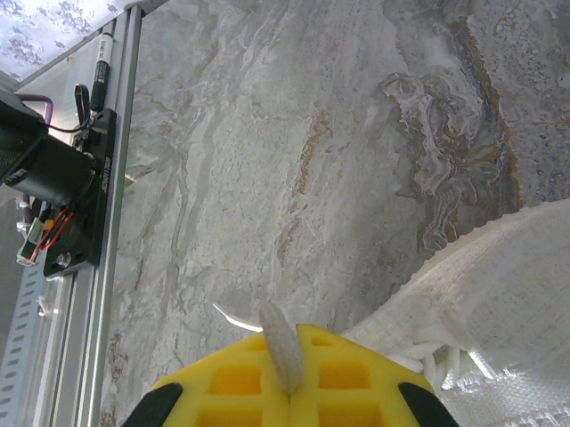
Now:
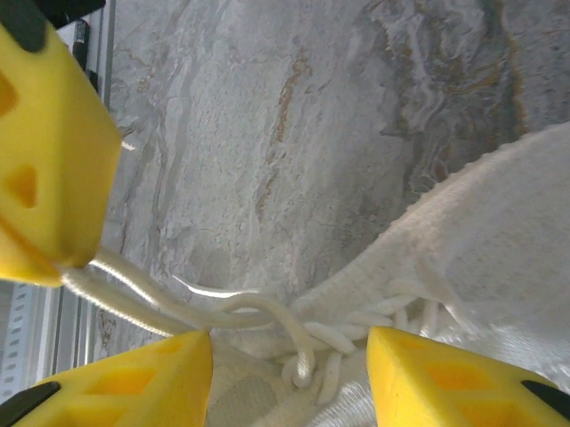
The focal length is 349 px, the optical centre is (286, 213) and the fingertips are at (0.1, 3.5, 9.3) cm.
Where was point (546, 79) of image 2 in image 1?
[536, 161]
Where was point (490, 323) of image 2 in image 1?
[504, 369]
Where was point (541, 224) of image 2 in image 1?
[541, 285]
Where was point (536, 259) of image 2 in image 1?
[538, 314]
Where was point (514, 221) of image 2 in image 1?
[519, 281]
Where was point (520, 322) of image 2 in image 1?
[530, 369]
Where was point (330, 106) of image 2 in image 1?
[350, 166]
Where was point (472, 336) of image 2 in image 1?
[489, 380]
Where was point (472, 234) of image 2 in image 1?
[485, 291]
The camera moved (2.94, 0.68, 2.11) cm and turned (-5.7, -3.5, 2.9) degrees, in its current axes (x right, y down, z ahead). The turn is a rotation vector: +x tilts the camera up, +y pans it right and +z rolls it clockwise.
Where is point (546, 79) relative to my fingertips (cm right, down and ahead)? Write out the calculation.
Same point in image 1: (536, 161)
Lens distortion: small
Without the rotation = (536, 161) rotated by (5.7, 3.5, -2.9) degrees = (572, 107)
Parallax in y = 107 - 79 = 28 px
Pixels from centre = 107 - 213 = -106 px
Depth = (focal length × move down - pixels from centre × move ahead) / parallax = (349 × 0.68 - (-106) × 2.11) / 28 = (237.32 - (-223.66)) / 28 = 460.98 / 28 = 16.5 cm
Right of the camera ≈ 12.5 cm
Down from the camera ≈ -6.4 cm
From the fingertips = (right, down, depth) - fingertips = (12.5, -6.4, 16.5) - (0.1, 3.5, 9.3) = (12.4, -9.9, 7.2) cm
If I closed now, would that point be between the fingertips? no
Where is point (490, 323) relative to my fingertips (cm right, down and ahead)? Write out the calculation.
Same point in image 1: (504, 369)
Lens distortion: small
Without the rotation = (504, 369) rotated by (5.7, 3.5, -2.9) degrees = (533, 323)
Parallax in x = 533 - 490 = 43 px
Pixels from centre = 533 - 286 = 247 px
Depth = (focal length × move right - pixels from centre × move ahead) / parallax = (349 × 2.94 - 247 × 2.11) / 43 = (1026.06 - 521.17) / 43 = 504.89 / 43 = 11.7 cm
Right of the camera = (x - centre x) × depth / focal length = (490 - 286) × 11.7 / 349 = 6.8 cm
Down from the camera = (y - centre y) × depth / focal length = (323 - 213) × 11.7 / 349 = 3.7 cm
From the fingertips = (right, down, depth) - fingertips = (6.8, 3.7, 11.7) - (0.1, 3.5, 9.3) = (6.7, 0.2, 2.4) cm
If I closed now, would that point be between the fingertips? no
